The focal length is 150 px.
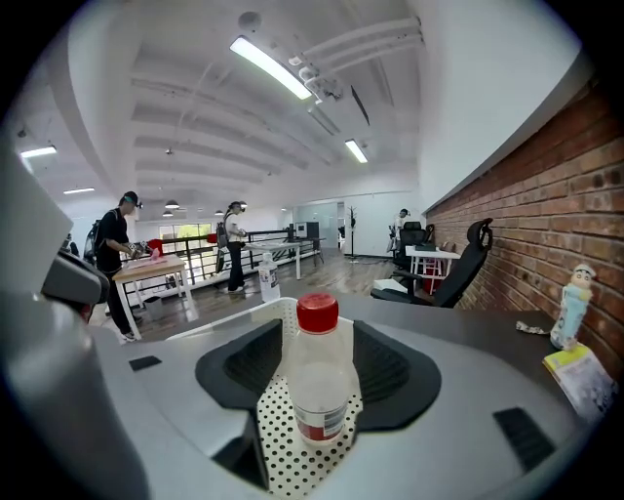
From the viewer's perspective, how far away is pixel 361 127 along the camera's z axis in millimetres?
2084

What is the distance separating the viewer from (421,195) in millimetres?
3189

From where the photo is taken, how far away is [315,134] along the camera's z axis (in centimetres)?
327.5

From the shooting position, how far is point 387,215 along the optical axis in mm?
4296

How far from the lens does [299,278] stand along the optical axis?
10.154 ft

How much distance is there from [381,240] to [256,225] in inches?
184.72

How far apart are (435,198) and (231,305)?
3.51 m

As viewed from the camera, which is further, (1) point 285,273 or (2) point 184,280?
(1) point 285,273

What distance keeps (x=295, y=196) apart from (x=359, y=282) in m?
4.68

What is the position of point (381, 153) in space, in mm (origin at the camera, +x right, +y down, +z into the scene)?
(1957, -2758, 3644)

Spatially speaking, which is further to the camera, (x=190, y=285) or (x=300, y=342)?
(x=190, y=285)

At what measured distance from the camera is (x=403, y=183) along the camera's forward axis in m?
3.87

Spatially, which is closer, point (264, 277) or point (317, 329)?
point (317, 329)

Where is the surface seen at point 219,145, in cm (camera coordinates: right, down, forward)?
(-282.7, -306.5, 343.2)

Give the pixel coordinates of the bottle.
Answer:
(317, 386)

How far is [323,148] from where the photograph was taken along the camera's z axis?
13.376 feet

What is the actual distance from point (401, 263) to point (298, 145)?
12.983 ft

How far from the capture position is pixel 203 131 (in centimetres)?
239.3
